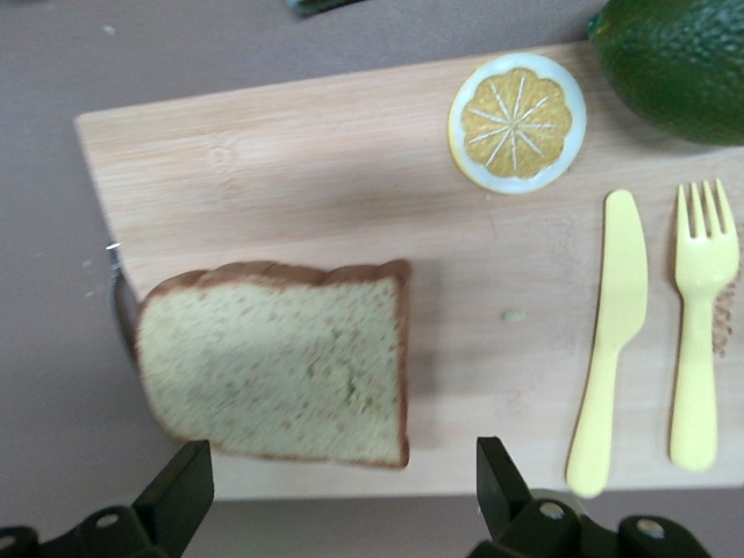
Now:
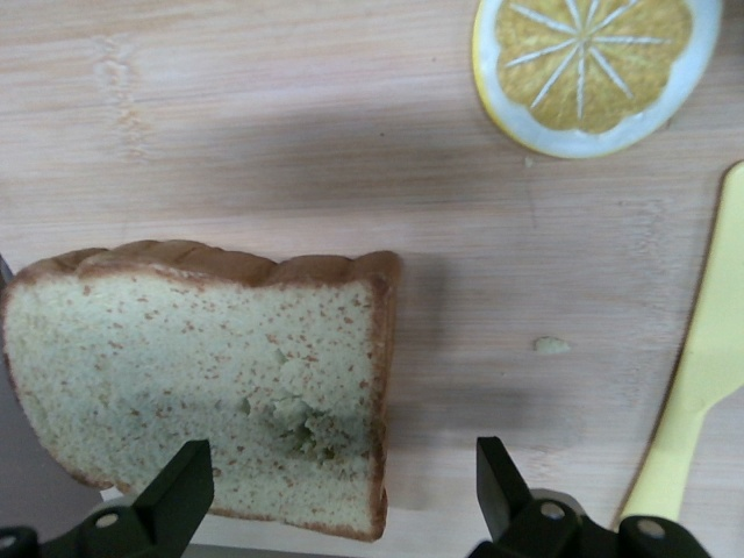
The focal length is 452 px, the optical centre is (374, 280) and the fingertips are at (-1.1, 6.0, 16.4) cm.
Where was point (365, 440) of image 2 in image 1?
[393, 390]
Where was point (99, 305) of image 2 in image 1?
[210, 306]
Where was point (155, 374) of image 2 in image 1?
[246, 353]
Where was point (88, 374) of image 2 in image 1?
[198, 358]
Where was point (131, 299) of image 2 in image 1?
[233, 301]
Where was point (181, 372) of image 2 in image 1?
[266, 350]
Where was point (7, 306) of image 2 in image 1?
[144, 312]
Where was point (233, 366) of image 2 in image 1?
[302, 343]
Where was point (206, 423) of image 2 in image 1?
[281, 387]
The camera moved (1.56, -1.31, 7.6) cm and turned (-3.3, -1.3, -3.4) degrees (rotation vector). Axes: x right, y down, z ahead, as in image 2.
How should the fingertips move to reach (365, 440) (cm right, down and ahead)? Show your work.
Same point in image 1: (393, 390)
Lens distortion: small
Without the rotation = (393, 390) rotated by (3.3, 1.3, 3.4) degrees = (397, 364)
Parallax in y = 364 − 440 = -76 px
Pixels from centre = 364 − 280 = 84 px
Depth = (focal length × move down − pixels from centre × move ahead) ÷ parallax = (452 × (-1.31) − 84 × 7.6) ÷ (-76) = (-592.12 − 638.4) ÷ (-76) = -1230.52 ÷ (-76) = 16.2 cm
Right of the camera = (x − centre x) × depth ÷ focal length = (365 − 374) × 16.2 ÷ 452 = -0.3 cm
Down from the camera = (y − centre y) × depth ÷ focal length = (440 − 280) × 16.2 ÷ 452 = 5.7 cm
Offset = (right, down, depth) − fingertips = (-0.3, 5.7, 16.2) − (-1.1, 6.0, 16.4) = (0.8, -0.3, -0.2) cm
If I closed now, would that point be between the fingertips? yes
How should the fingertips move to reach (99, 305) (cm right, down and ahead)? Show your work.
Same point in image 1: (210, 306)
Lens distortion: small
Without the rotation = (210, 306) rotated by (3.3, 1.3, 3.4) degrees = (221, 270)
Parallax in x = 221 − 99 = 122 px
Pixels from centre = 221 − 374 = -153 px
Depth = (focal length × move right − pixels from centre × move ahead) ÷ parallax = (452 × 1.56 − (-153) × 7.6) ÷ 122 = (705.12 − (-1162.8)) ÷ 122 = 1867.92 ÷ 122 = 15.3 cm
Right of the camera ≈ -9.5 cm
Down from the camera ≈ 0.8 cm
Offset = (right, down, depth) − fingertips = (-9.5, 0.8, 15.3) − (-1.1, 6.0, 16.4) = (-8.4, -5.2, -1.1) cm
If I closed now, would that point be between the fingertips? no
